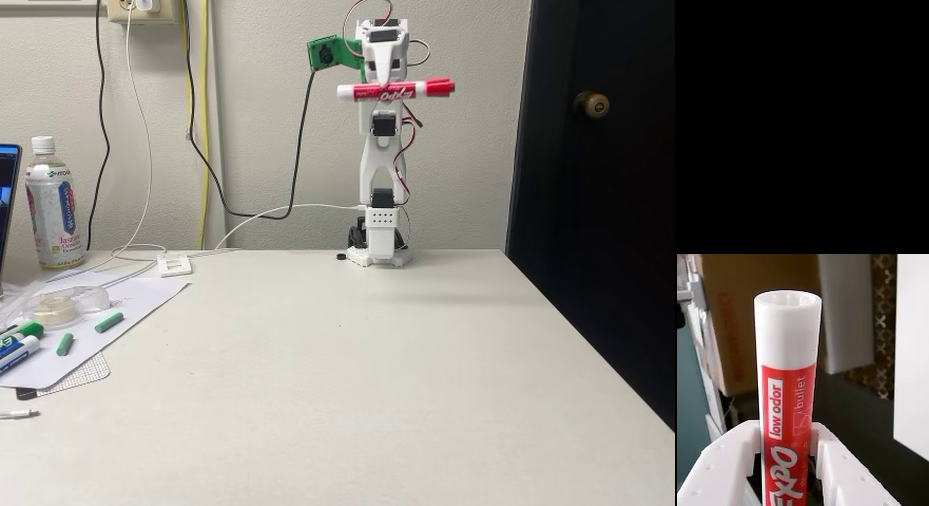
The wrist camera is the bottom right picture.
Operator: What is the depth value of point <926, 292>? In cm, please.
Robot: Around 43.7cm
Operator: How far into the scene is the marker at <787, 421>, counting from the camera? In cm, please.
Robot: Around 13.0cm
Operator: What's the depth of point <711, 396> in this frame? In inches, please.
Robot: Around 123.2in
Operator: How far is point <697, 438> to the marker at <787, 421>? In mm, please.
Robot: Around 3556mm
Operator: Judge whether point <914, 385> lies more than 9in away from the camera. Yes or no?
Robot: Yes
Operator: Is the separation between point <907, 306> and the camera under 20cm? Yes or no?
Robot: No
